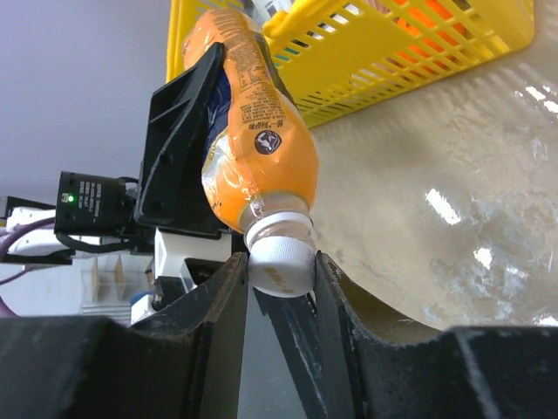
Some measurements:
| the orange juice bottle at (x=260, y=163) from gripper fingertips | 4.6 centimetres |
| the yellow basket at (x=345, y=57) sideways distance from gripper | 6.1 centimetres to the right |
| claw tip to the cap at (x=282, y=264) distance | 0.8 centimetres |
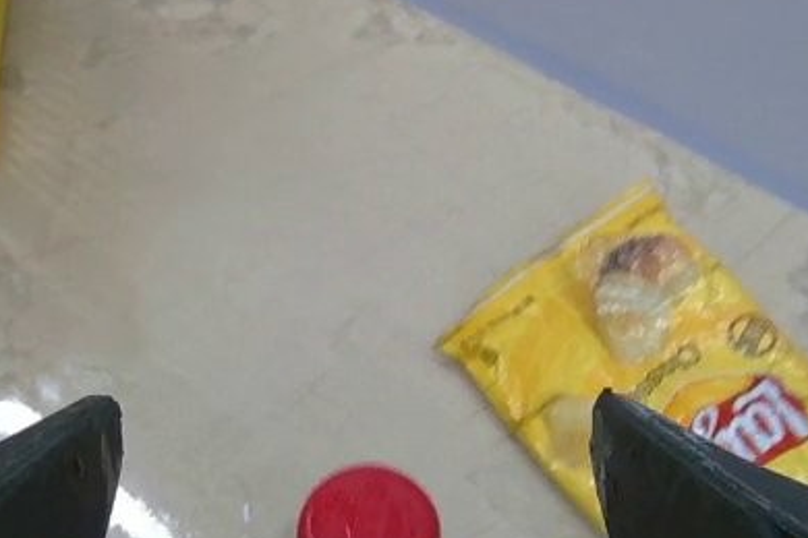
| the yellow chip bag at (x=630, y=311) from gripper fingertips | 35.0 centimetres |
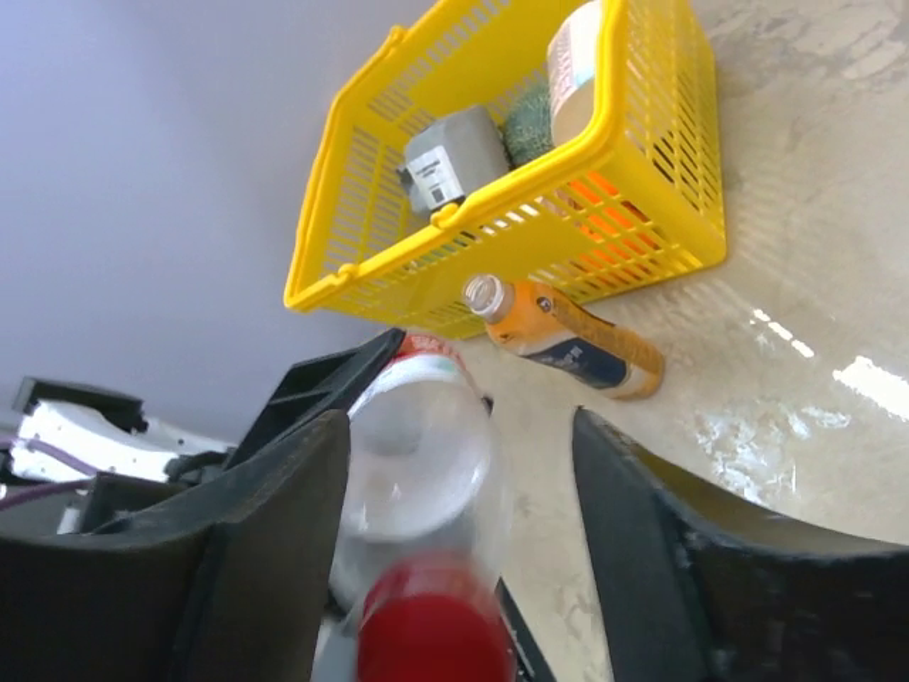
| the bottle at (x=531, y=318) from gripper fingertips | 27.8 centimetres |
